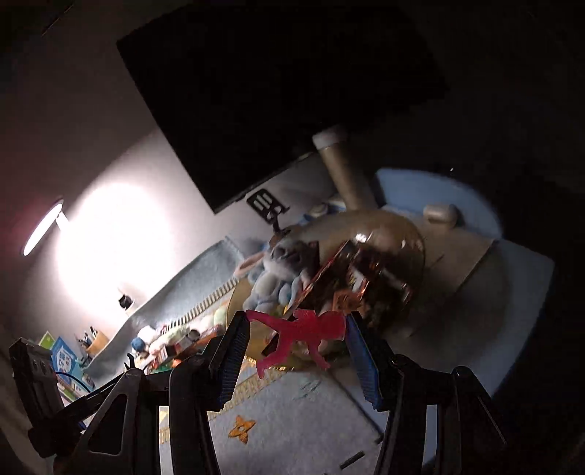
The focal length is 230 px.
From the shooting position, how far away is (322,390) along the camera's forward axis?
0.707 feet

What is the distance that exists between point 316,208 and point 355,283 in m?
0.376

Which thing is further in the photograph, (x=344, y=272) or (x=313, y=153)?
(x=313, y=153)

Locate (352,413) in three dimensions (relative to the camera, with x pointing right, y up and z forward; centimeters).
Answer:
(5.7, -15.5, 17.8)

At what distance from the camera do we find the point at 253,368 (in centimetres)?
28.7

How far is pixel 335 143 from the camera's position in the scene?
1.250ft

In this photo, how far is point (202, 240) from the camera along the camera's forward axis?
1.778 ft

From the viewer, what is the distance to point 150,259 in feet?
1.651

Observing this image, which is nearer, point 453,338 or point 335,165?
point 453,338

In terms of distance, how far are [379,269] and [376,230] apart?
0.287 feet

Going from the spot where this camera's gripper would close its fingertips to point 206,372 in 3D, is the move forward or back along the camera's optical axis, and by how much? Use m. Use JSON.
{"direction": "back", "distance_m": 0.058}

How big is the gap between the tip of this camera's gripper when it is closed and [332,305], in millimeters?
127

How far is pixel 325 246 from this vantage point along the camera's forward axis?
375mm

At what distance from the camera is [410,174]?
0.343 m

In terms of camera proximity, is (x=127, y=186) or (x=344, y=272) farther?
(x=127, y=186)

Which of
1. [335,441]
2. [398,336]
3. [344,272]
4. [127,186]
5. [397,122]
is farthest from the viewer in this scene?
[397,122]

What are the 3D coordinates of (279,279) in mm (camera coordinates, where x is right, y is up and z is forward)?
(-21, -31, 306)

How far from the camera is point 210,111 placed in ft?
1.170

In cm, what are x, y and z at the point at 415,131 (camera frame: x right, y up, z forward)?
(34.3, 35.8, 50.2)

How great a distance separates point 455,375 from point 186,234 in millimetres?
581

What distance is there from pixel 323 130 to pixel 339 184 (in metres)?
0.115

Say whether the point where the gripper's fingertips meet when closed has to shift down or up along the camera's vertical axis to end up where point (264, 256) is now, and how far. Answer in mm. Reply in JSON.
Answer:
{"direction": "up", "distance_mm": 37}

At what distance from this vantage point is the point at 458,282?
227mm

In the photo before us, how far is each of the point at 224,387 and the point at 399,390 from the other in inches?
2.50

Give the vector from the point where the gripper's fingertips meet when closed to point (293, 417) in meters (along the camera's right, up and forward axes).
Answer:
(-0.002, -0.140, 0.072)

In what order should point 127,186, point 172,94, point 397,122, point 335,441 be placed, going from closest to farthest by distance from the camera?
point 335,441 → point 172,94 → point 127,186 → point 397,122

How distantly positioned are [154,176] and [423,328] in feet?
1.989
